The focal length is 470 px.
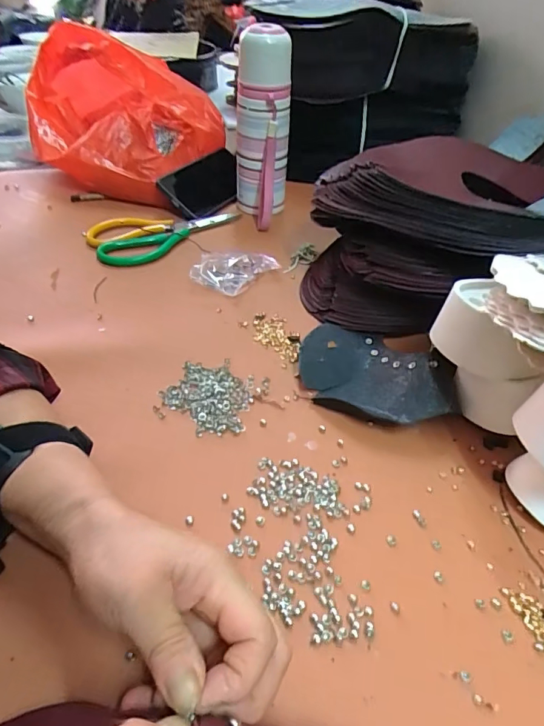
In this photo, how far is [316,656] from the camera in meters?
0.261

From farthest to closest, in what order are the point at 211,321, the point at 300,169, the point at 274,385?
the point at 300,169, the point at 211,321, the point at 274,385

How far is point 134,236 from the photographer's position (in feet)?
1.883

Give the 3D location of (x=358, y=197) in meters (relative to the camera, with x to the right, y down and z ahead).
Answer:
(0.083, -0.157, 0.446)

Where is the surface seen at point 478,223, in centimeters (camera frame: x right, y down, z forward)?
(17.8, -11.9, 40.3)

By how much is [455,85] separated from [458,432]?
0.507m

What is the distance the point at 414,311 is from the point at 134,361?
0.859ft

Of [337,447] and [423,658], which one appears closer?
[423,658]

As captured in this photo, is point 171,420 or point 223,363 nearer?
point 171,420

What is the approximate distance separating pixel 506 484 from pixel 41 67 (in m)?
0.810

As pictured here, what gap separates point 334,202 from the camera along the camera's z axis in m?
0.469

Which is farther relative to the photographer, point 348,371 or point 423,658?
point 348,371

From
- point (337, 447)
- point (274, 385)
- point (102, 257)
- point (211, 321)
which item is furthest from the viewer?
point (102, 257)

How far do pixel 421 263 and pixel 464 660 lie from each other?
30.9cm

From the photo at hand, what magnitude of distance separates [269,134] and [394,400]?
14.91 inches

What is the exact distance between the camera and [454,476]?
0.354 m

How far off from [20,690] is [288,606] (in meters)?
0.146

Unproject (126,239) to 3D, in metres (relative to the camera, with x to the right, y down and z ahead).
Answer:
(-0.174, -0.148, 0.563)

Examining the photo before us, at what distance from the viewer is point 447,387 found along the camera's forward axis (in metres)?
0.391

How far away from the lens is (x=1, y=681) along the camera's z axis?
243mm

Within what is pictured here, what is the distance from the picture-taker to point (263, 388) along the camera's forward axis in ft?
1.331

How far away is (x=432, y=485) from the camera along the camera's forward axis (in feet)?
1.136

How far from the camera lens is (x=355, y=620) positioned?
0.900 ft
